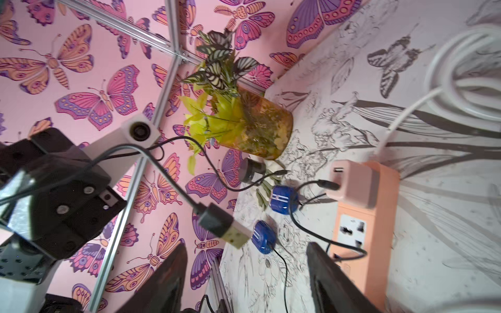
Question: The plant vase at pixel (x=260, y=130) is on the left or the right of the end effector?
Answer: right

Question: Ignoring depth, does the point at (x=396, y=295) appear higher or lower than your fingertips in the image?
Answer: lower

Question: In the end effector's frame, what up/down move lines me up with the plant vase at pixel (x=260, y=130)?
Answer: down by 6.0 centimeters

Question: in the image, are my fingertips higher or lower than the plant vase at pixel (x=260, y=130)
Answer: lower

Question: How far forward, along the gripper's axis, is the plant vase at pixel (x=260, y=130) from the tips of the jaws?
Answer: about 35.4 centimeters

